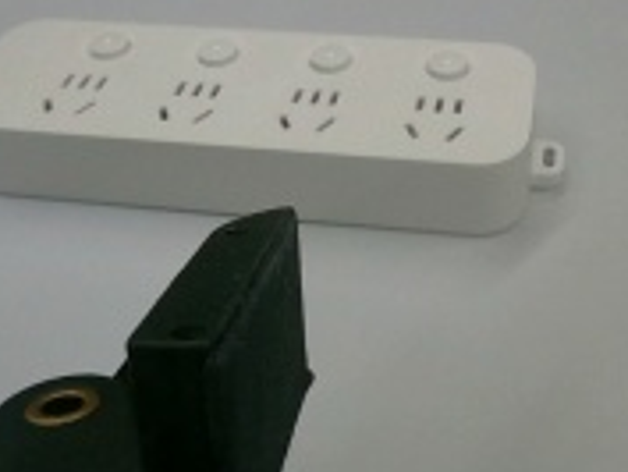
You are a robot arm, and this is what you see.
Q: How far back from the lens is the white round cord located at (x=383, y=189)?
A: can't see any white round cord
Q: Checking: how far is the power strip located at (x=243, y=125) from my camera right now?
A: 26.5cm
